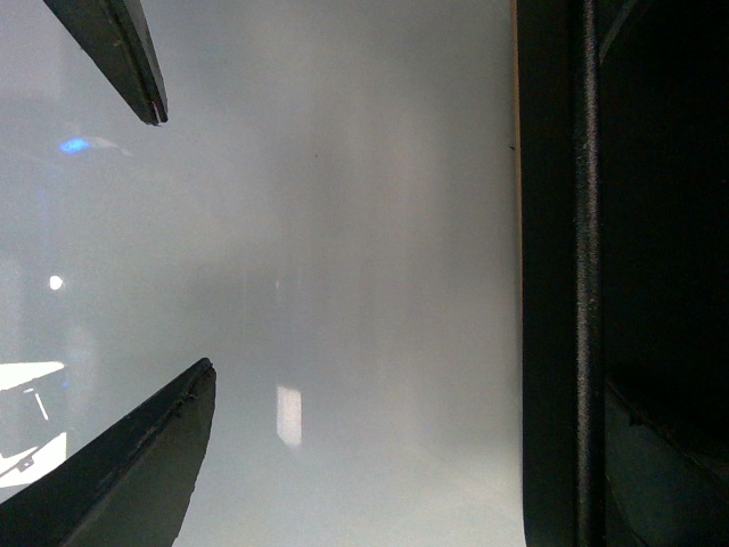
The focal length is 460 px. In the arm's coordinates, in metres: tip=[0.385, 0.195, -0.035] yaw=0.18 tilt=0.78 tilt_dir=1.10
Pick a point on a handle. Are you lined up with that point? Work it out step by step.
Handle: pixel (587, 286)
Going straight down, the gripper lands at: (240, 341)
Gap right in the image ~ 0.007 m
Gap up in the image ~ 0.019 m
Image right, in the arm's axes = (cos(yaw), sin(yaw)) = (cos(0.18), sin(0.18)) = (0.984, 0.179)
Image up, in the arm's axes = (-sin(yaw), cos(yaw)) = (-0.179, 0.984)
Move = gap right * image right + gap up * image up = 0.007 * (0.984, 0.179) + 0.019 * (-0.179, 0.984) = (0.003, 0.020) m
Goal = tip + move = (0.385, 0.195) + (0.003, 0.020) = (0.388, 0.215) m
Distance to move = sqrt(0.003**2 + 0.020**2) = 0.02022 m
Lined up (within 0.02 m)? 0.02022 >= 0.02, so no
